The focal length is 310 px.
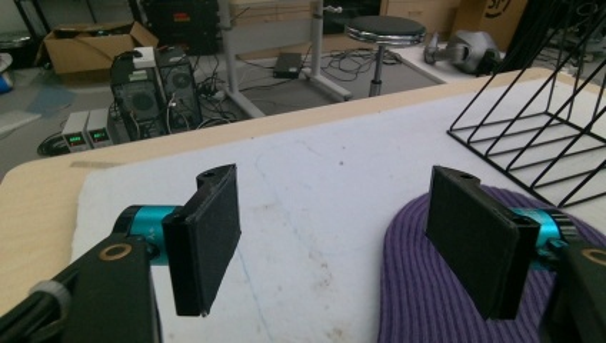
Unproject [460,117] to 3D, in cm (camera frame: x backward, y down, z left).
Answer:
(-46.2, -8.0, -23.6)

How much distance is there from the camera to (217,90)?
1993 millimetres

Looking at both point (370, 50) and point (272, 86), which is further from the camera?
point (370, 50)

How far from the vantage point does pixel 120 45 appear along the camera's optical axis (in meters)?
2.035

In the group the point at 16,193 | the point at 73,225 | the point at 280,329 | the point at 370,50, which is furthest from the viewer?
the point at 370,50

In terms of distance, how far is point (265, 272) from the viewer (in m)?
0.251

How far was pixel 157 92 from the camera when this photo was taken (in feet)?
4.516

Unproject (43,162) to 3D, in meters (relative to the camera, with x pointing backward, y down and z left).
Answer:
(-0.392, -0.012, 0.331)

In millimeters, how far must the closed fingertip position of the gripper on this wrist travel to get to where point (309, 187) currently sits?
219

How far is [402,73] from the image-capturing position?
2.356 m

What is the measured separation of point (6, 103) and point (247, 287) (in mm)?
2469

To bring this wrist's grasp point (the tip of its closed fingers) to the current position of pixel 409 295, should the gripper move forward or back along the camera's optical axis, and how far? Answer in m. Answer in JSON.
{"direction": "forward", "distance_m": 0.107}

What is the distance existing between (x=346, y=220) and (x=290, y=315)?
10.5 cm

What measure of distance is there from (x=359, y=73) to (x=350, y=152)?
210.7 centimetres

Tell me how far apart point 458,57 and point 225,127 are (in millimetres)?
2314

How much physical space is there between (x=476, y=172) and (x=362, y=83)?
194.6 centimetres

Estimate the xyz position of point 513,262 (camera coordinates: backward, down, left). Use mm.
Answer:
(-69, 20, -47)

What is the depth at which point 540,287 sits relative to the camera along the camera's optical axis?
236 mm

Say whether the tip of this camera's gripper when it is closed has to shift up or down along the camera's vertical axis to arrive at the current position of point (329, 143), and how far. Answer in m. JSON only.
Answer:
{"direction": "up", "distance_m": 0.043}

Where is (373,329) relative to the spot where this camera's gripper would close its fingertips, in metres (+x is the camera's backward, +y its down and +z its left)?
(-0.102, 0.103, -0.040)

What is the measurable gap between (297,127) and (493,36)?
293.5 centimetres

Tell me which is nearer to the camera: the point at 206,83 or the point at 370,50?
the point at 206,83

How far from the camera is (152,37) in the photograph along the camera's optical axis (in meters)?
2.357

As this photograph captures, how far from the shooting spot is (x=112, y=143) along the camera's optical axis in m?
1.445

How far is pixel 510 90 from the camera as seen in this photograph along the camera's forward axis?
543mm

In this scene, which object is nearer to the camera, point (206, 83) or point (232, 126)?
point (232, 126)

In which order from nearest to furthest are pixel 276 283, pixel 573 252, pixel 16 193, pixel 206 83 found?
pixel 573 252 < pixel 276 283 < pixel 16 193 < pixel 206 83
